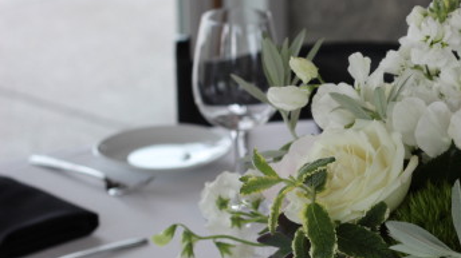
The white plate is at a depth of 2.08 meters.
The spot at (232,35) is at a depth of 1.89 meters.
When the wine glass near (227,63) and the spot at (412,250) are compared by distance to the camera, the closer is the spot at (412,250).
